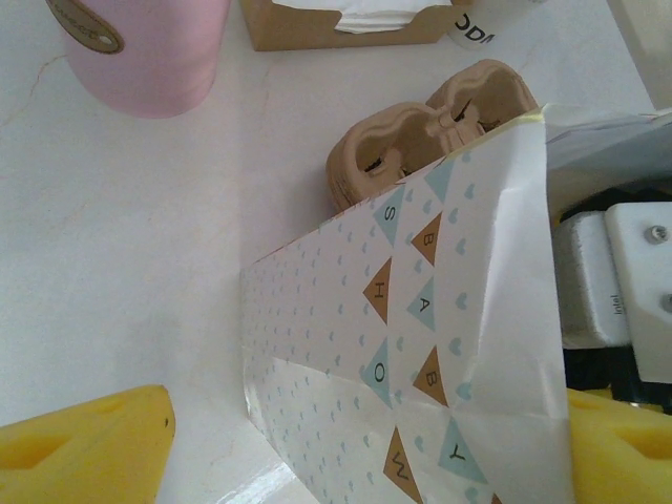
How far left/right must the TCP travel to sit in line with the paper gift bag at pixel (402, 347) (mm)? right: 13
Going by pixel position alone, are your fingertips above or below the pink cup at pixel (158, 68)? below
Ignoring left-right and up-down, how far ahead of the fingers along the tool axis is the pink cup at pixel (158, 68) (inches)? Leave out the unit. 8.1
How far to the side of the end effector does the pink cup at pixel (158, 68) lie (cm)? left: 11.3
